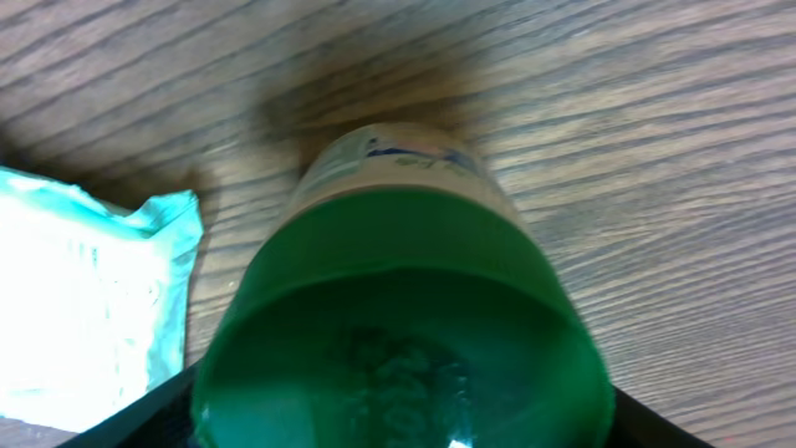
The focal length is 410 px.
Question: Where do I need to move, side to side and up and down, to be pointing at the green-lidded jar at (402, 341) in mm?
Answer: right: 2 millimeters, up: 32 millimeters

